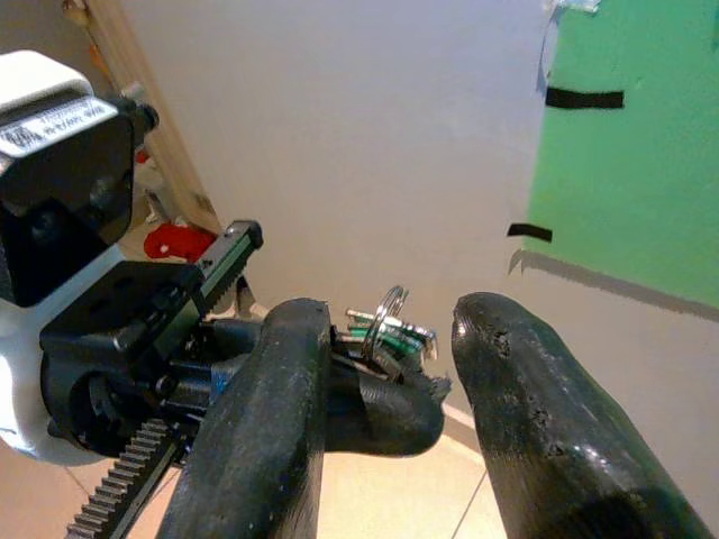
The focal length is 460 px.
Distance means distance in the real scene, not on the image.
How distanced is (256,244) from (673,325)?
412 mm

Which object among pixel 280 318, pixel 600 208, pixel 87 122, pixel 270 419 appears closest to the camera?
pixel 270 419

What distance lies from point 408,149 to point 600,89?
0.676 feet

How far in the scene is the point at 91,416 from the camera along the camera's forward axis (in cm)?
12.5

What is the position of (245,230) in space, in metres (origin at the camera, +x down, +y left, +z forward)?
(-0.012, 0.042, 0.168)

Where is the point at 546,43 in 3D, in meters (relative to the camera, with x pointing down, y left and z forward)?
(-0.165, -0.142, 0.342)

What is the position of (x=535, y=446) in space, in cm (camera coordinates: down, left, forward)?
(2.6, -2.5, 6.3)

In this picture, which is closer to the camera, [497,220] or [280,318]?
[280,318]

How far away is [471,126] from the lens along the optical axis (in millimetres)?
430

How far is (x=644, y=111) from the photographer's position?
0.326 meters

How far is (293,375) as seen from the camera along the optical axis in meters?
0.068

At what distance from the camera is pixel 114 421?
5.04 inches

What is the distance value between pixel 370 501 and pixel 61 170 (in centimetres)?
83.7

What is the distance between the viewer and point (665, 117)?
320mm

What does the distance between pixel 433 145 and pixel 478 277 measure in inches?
6.68

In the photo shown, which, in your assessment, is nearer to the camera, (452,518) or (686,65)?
(686,65)

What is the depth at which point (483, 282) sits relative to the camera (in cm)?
54.0

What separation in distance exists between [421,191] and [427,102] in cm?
10.6

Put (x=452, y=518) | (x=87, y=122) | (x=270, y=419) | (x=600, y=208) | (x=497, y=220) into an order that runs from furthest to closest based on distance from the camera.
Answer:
1. (x=452, y=518)
2. (x=497, y=220)
3. (x=600, y=208)
4. (x=87, y=122)
5. (x=270, y=419)

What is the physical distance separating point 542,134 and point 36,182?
37.6 cm

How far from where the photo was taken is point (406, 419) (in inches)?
4.49

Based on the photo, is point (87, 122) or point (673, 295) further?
point (673, 295)

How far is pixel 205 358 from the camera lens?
0.140 meters
